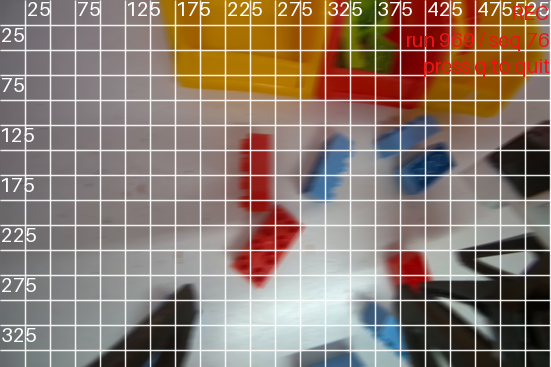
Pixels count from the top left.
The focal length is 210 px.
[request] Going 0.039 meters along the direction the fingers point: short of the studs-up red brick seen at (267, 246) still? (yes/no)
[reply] yes
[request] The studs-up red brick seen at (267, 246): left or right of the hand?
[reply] left
